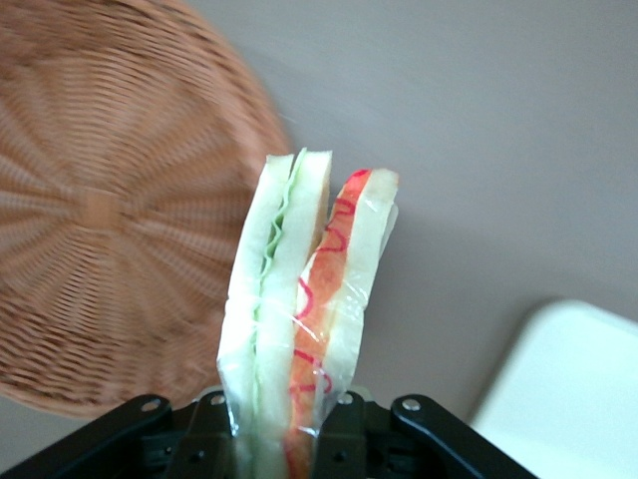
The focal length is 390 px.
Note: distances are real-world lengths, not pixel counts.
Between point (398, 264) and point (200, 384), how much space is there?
0.16 m

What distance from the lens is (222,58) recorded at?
0.697 ft

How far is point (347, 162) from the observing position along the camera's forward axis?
0.28 m

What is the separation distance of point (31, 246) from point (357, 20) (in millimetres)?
288

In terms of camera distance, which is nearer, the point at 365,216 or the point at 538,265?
the point at 365,216

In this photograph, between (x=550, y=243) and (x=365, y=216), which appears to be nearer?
(x=365, y=216)

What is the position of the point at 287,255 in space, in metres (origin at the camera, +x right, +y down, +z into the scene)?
(-0.010, 0.003, 0.114)

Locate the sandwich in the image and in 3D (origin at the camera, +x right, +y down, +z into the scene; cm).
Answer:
[299,298], at (-0.6, 1.5, 10.9)

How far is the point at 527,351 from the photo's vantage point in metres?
0.30

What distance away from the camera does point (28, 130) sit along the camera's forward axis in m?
0.27

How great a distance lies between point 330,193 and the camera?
27.5 centimetres

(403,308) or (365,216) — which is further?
(403,308)

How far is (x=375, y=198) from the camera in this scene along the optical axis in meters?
0.12

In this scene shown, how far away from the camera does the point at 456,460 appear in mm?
90

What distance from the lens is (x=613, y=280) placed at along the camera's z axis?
11.40 inches

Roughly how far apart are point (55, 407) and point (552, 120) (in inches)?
15.88

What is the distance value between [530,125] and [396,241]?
0.12 meters

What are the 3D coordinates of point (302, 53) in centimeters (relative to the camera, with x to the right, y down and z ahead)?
(-1.3, -13.1, 26.4)
